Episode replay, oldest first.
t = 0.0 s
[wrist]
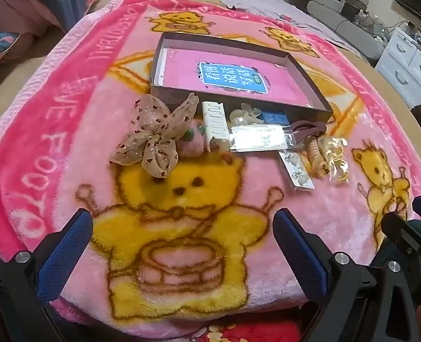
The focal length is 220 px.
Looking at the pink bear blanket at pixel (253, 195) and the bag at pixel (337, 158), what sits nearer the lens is the pink bear blanket.
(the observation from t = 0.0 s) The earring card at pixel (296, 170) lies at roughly 25.7 cm from the camera.
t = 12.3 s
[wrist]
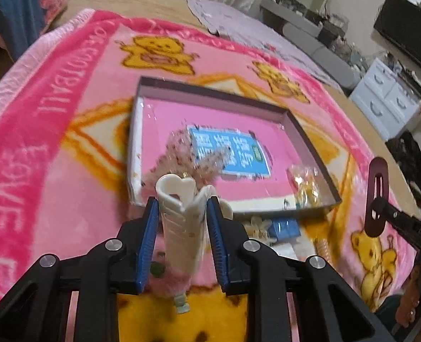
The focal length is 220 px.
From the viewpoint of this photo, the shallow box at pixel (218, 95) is 37.1 cm away.
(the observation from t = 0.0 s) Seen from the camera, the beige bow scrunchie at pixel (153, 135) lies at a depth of 22.1 cm.
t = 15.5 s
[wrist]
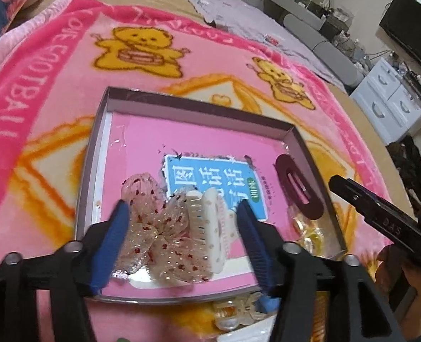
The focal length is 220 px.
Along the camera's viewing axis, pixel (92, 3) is 36.5 cm out.
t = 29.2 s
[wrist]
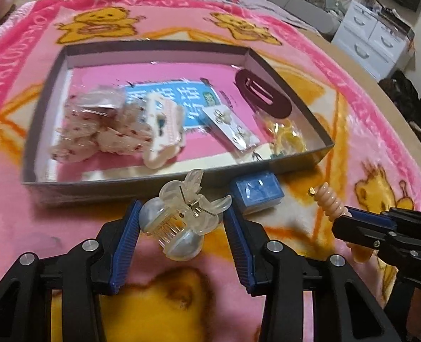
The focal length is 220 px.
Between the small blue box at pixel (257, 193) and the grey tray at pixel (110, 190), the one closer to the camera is the grey tray.
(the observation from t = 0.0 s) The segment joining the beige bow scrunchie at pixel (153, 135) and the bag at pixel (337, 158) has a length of 26.1 cm.
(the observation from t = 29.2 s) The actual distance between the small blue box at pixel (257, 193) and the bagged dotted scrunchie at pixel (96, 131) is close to 14.3 cm.
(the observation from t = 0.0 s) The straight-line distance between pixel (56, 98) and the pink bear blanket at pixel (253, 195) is 32.2 cm.
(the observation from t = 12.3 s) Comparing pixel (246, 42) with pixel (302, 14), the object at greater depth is pixel (302, 14).
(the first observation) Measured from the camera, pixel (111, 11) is 48.8 cm away.
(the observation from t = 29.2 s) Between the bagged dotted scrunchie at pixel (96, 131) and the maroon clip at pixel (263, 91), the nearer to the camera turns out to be the bagged dotted scrunchie.
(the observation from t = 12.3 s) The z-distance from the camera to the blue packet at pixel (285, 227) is 24.8 cm.
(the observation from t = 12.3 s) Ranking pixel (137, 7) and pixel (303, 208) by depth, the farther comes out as pixel (137, 7).
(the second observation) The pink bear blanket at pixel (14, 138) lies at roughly 19.6 cm from the camera.
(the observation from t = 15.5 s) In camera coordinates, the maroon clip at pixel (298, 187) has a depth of 28.5 cm.
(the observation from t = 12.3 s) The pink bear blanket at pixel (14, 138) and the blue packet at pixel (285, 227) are 35.9 cm apart.
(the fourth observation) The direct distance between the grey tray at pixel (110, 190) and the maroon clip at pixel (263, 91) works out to 21.7 cm.
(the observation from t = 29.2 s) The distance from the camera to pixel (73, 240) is 13.5 cm.
